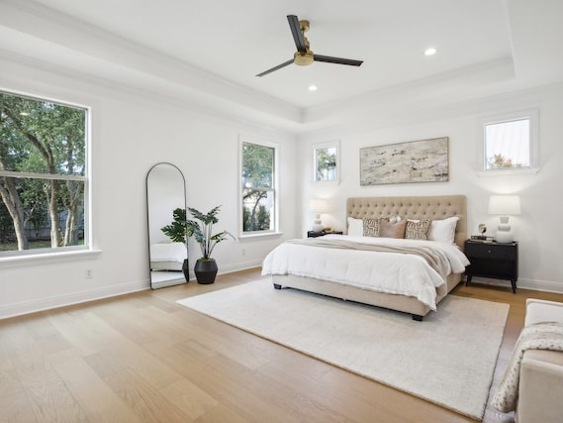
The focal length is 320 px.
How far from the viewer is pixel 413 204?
17.5ft

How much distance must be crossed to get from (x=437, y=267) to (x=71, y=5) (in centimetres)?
442

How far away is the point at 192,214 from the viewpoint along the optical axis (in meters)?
4.81

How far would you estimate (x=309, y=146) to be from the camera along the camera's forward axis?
22.3 ft

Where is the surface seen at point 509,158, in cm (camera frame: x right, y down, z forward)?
(323, -74, 456)

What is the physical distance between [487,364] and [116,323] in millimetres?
3215

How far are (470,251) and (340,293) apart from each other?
2062 mm

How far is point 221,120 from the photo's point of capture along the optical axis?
5423mm

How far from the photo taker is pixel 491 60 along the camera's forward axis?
4.10 meters

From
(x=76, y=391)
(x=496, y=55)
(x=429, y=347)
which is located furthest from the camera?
(x=496, y=55)

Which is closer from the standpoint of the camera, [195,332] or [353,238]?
[195,332]

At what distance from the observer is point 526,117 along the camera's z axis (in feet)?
14.5

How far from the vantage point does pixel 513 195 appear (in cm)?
440

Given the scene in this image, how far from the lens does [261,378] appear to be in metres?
2.14

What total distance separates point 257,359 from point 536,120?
187 inches

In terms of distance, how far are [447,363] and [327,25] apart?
3.22 meters

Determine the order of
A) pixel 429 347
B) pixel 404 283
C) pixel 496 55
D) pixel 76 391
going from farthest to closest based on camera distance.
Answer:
pixel 496 55, pixel 404 283, pixel 429 347, pixel 76 391

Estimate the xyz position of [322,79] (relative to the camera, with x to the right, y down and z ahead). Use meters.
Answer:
(0.59, -1.92, 4.65)

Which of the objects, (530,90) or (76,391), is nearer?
(76,391)

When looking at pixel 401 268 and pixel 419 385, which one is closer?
pixel 419 385

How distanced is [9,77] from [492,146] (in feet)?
20.1

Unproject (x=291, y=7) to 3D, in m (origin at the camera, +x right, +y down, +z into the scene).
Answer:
(0.09, -1.90, 2.96)

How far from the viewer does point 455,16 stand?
122 inches
